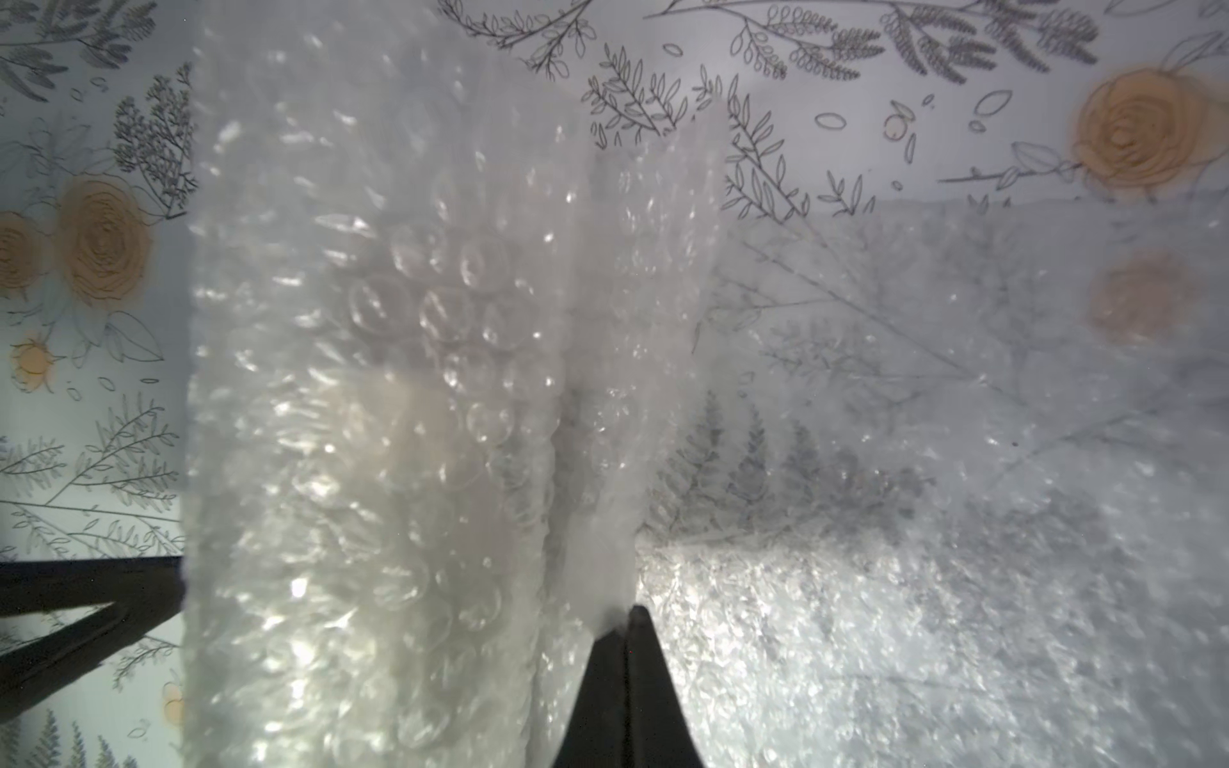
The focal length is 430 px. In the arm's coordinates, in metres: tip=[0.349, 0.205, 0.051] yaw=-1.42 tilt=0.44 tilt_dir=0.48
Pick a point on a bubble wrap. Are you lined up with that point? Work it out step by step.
Bubble wrap: at (932, 550)
Where the gripper would land: (641, 558)
Offset right in the picture ≈ 0.082 m
Offset up in the picture ≈ 0.007 m
Picture right, in the arm's axes = (cos(yaw), sin(yaw)) = (cos(-1.42), sin(-1.42)) = (0.150, -0.989)
Picture up, in the arm's axes = (-sin(yaw), cos(yaw)) = (0.989, 0.150)
Move = offset right × picture right + offset up × picture up = 0.082 × (0.150, -0.989) + 0.007 × (0.989, 0.150) = (0.019, -0.080) m
Target = tip + move = (0.349, 0.205) + (0.019, -0.080) = (0.368, 0.125) m
Length of the move = √(0.019² + (-0.080)²) = 0.082 m
Lined up (within 0.02 m)? 0.082 ≥ 0.02, so no
